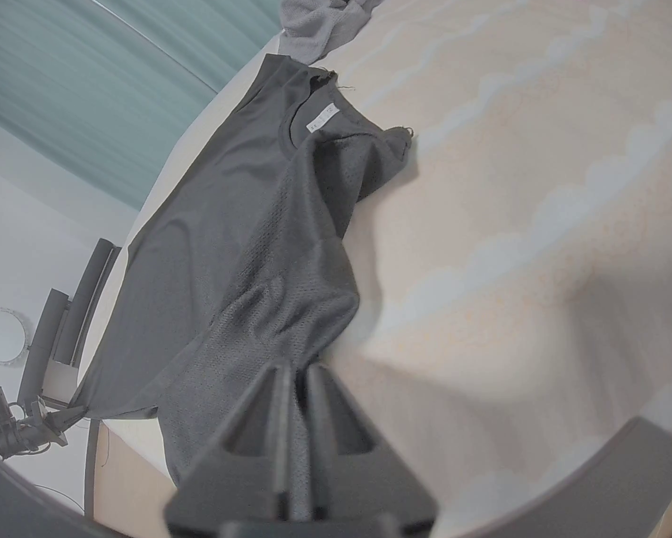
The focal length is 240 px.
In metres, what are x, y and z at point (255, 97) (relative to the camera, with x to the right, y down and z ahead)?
(-0.118, -0.264, 0.307)

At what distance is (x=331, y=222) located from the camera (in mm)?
109

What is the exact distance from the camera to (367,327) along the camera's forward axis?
0.349 ft

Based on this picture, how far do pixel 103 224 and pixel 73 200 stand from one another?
387mm

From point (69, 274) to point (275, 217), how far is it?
260.9 centimetres

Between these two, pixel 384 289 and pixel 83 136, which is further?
pixel 83 136

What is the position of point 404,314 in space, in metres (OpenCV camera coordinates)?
(0.028, 0.019, 0.100)

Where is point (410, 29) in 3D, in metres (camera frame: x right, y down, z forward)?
(0.084, -0.223, 0.168)

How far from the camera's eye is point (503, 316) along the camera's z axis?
7.8cm

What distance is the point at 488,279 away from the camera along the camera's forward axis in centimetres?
8.5

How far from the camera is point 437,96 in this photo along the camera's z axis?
126 mm

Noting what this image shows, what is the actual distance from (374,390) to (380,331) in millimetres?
24

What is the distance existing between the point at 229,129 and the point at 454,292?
0.408m

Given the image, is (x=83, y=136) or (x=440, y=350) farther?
(x=83, y=136)

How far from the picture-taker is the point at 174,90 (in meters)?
1.146

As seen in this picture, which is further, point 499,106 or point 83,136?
point 83,136

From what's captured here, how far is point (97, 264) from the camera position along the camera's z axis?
5.060 feet

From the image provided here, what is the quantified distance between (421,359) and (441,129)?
0.375ft

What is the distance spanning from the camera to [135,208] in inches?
79.03

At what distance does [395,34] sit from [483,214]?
0.228m

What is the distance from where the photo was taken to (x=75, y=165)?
135.3 cm

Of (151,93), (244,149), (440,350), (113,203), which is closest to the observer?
(440,350)

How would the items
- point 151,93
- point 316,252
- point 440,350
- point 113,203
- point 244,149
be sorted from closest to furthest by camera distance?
point 440,350, point 316,252, point 244,149, point 151,93, point 113,203
